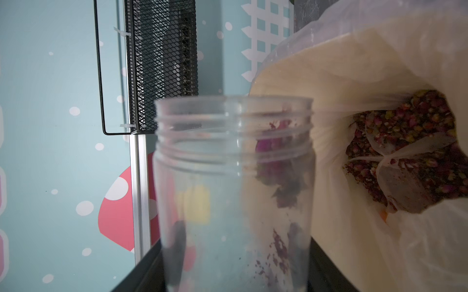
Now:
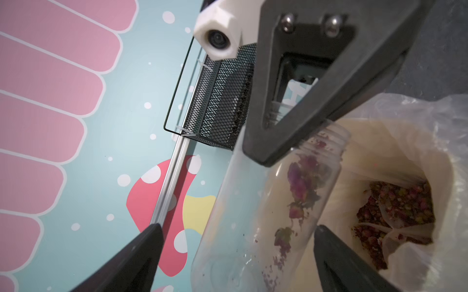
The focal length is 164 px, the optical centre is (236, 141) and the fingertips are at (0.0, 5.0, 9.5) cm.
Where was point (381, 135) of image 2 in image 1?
[369, 53]
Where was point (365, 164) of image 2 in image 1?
[347, 97]
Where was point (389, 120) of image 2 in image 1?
[386, 21]
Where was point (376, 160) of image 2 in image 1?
[360, 90]
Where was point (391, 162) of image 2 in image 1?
[376, 87]
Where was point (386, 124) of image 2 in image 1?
[381, 29]
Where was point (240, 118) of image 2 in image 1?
[191, 90]
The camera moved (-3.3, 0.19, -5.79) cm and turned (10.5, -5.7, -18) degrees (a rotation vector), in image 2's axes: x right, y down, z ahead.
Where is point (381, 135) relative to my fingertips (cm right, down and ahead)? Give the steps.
In image 1: (369, 53)
Lens distortion: small
With the camera's turn undone = (369, 53) rotated by (-10.5, 5.7, 18) degrees = (407, 130)
Parallax in x = 407 − 381 = 26 px
Pixels from centre = 407 − 236 = 171 px
Depth = (focal length × move right − pixels from centre × move ahead) ÷ parallax = (164 × (-3.3) − 171 × (-5.79)) ÷ 26 = (-541.2 − (-990.09)) ÷ 26 = 448.89 ÷ 26 = 17.3 cm
Right of the camera = (x − centre x) × depth ÷ focal length = (381 − 236) × 17.3 ÷ 164 = 15.3 cm
Down from the camera = (y − centre y) × depth ÷ focal length = (135 − 141) × 17.3 ÷ 164 = -0.6 cm
Offset = (right, down, depth) − fingertips = (15.3, -0.6, 17.3) − (0.0, 5.0, 9.5) = (15.3, -5.6, 7.8) cm
Would the fingertips close on that exact spot? no
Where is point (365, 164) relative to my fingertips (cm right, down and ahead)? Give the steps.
In image 1: (347, 97)
Lens distortion: small
With the camera's turn undone = (347, 97) rotated by (-10.5, 5.7, 18) degrees = (375, 166)
Parallax in x = 375 − 365 = 10 px
Pixels from centre = 375 − 236 = 139 px
Depth = (focal length × move right − pixels from centre × move ahead) ÷ parallax = (164 × (-3.3) − 139 × (-5.79)) ÷ 10 = (-541.2 − (-804.81)) ÷ 10 = 263.61 ÷ 10 = 26.4 cm
Right of the camera ≈ 20.9 cm
Down from the camera ≈ 3.5 cm
Offset = (right, down, depth) − fingertips = (20.9, 3.5, 26.4) − (0.0, 5.0, 9.5) = (20.9, -1.5, 16.9) cm
Would the fingertips close on that exact spot? no
